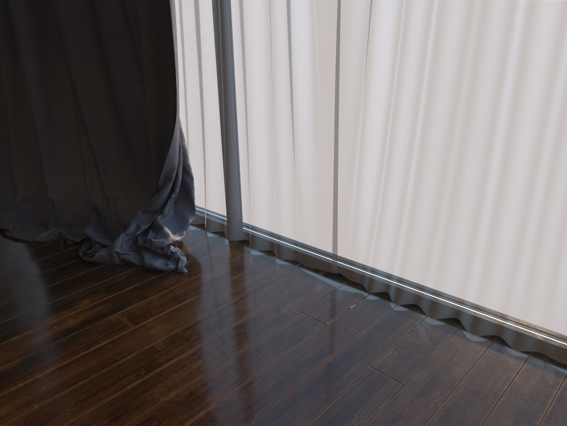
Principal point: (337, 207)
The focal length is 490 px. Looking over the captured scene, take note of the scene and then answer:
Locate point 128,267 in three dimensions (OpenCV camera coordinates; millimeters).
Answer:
(-944, 266, 2199)

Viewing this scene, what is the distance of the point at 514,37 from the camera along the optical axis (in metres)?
1.44

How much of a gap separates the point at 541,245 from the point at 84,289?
179 cm

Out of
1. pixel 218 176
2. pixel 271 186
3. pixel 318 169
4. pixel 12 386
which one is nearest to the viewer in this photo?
pixel 12 386

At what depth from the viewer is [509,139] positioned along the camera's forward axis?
149 cm

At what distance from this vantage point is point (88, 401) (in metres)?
1.48

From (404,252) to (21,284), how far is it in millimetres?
1604

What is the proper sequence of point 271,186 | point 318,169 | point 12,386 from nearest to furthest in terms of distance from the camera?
point 12,386 < point 318,169 < point 271,186

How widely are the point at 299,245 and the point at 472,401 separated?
101 centimetres

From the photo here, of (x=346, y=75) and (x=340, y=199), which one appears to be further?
(x=340, y=199)

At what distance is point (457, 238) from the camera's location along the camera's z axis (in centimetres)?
174

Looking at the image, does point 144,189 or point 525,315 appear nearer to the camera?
point 525,315

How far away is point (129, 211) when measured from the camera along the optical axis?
8.29 ft

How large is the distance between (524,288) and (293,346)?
82 cm

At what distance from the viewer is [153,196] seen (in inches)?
90.4

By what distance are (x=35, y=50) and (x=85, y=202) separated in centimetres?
79

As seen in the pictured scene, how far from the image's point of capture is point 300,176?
203 cm

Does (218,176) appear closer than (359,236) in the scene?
No

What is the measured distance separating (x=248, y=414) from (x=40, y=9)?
2.22 metres

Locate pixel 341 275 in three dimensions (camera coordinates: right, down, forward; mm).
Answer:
(19, 301, 2186)

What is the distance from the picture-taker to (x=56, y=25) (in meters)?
2.47

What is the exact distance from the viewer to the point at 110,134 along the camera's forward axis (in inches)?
98.4

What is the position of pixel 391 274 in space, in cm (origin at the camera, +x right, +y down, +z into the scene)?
(22, 27, 200)
